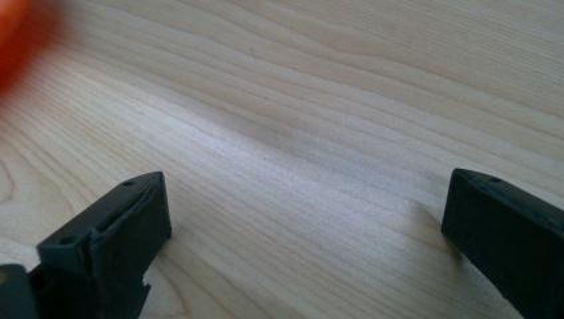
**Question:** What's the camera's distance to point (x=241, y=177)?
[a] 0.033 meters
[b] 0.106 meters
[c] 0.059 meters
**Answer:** [b] 0.106 meters

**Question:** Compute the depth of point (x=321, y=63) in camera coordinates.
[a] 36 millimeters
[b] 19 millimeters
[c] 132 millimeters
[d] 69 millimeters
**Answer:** [c] 132 millimeters

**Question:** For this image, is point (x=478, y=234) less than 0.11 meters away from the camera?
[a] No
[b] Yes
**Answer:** [b] Yes

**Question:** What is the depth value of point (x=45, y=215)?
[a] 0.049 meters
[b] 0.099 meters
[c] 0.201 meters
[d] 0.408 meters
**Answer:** [b] 0.099 meters

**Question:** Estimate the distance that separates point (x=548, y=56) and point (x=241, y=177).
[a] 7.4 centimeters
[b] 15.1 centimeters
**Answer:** [b] 15.1 centimeters

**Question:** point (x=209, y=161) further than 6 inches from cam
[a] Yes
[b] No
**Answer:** [b] No

